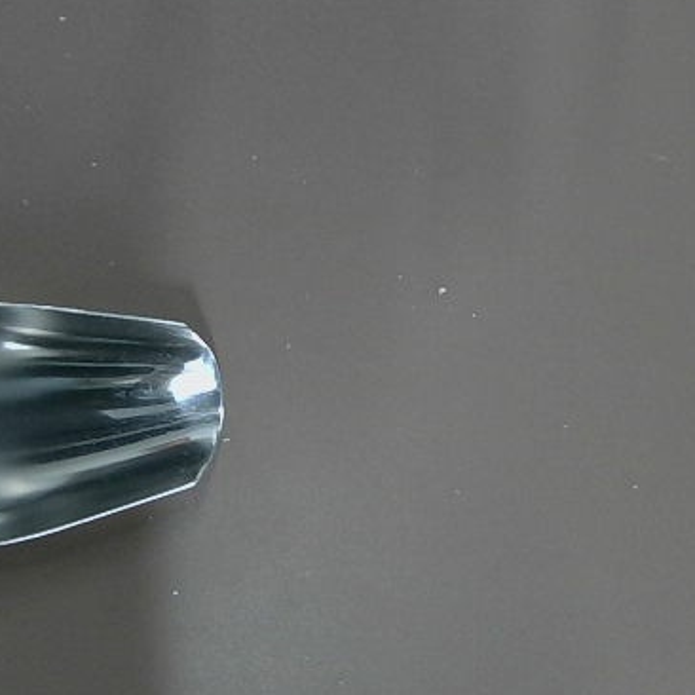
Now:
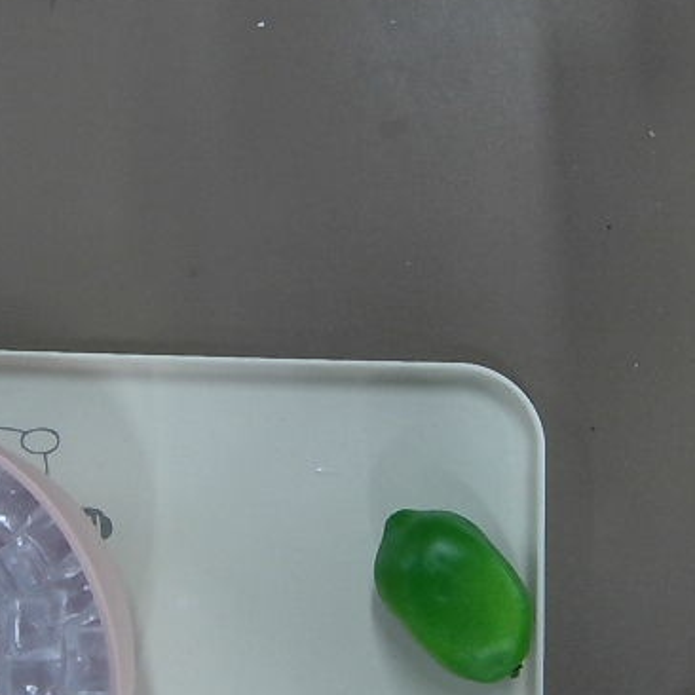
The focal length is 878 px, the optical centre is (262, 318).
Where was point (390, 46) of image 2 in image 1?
out of view
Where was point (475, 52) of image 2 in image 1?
out of view
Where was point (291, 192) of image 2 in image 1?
out of view
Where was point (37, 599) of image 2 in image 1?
out of view
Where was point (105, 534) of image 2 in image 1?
out of view
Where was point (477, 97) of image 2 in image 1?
out of view
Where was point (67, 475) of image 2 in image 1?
out of view
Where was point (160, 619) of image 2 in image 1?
out of view
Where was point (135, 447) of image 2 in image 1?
out of view
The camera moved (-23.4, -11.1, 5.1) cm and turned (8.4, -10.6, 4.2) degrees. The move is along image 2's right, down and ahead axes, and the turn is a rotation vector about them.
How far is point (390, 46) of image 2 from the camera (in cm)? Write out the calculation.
In image 1: out of view, so can't triangulate
Depth by eye ≈ 40.2 cm
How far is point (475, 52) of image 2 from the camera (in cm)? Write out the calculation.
In image 1: out of view, so can't triangulate
Depth by eye ≈ 39.4 cm
